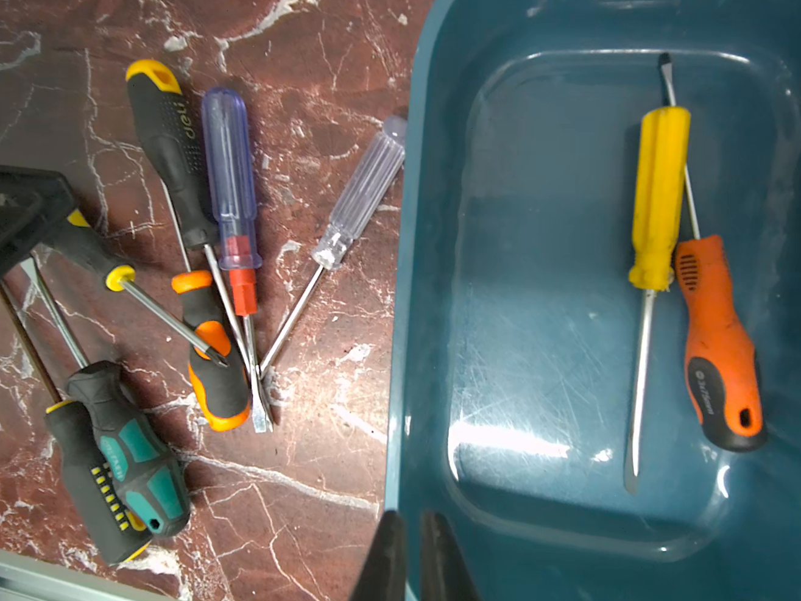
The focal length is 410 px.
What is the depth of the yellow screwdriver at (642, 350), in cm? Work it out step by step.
True span: about 16.2 cm
Opposite edges: (629, 492), (667, 106)
Apparent span = sqrt((667 - 629)^2 + (492 - 106)^2) = 388 px
Distance from the camera = focal length * true span / apparent span = 410 * 16.2 / 388 = 17.1 cm
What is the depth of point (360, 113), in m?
0.203
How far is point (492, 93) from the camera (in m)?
0.185
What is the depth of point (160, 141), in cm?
19.7
